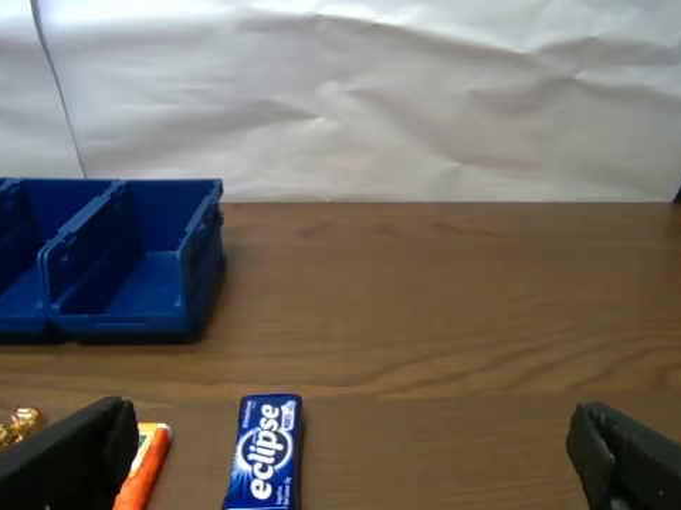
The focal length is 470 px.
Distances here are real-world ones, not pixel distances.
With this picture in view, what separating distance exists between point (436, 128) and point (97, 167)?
0.420m

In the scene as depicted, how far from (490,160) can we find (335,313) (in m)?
0.331

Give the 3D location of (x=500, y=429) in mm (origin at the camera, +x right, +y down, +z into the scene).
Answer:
(105, 115, 300)

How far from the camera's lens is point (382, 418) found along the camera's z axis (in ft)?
1.010

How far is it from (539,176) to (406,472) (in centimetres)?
48.0

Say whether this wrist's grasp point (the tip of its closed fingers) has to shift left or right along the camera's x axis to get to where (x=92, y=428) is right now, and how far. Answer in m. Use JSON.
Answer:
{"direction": "left", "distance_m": 0.045}

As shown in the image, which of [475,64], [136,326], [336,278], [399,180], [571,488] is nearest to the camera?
[571,488]

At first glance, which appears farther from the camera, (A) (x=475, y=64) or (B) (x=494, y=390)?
(A) (x=475, y=64)

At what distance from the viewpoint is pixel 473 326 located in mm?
395

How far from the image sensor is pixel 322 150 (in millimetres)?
582

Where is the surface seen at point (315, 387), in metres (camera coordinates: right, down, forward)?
(-0.017, 0.095, 0.332)

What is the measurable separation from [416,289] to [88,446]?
0.385 m

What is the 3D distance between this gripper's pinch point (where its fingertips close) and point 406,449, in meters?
0.212

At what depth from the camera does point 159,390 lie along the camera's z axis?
32.9cm

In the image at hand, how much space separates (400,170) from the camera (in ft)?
1.975

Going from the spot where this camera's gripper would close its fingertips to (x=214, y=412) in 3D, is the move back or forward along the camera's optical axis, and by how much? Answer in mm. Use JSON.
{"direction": "forward", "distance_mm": 213}

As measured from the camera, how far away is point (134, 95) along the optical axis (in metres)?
0.537

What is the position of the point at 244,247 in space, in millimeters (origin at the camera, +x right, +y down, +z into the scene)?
(-104, -8, 514)

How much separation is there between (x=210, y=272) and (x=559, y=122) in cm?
46.6

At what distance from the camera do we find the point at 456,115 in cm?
56.9

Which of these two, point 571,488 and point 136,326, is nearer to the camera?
point 571,488

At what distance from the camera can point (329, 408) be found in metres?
0.315

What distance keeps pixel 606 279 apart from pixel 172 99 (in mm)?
514

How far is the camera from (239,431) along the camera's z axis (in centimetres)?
27.1

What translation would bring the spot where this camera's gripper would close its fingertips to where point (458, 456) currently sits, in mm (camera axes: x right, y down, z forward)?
(69, 93, 183)

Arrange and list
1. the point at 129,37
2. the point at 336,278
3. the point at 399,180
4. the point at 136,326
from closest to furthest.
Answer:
the point at 136,326
the point at 336,278
the point at 129,37
the point at 399,180
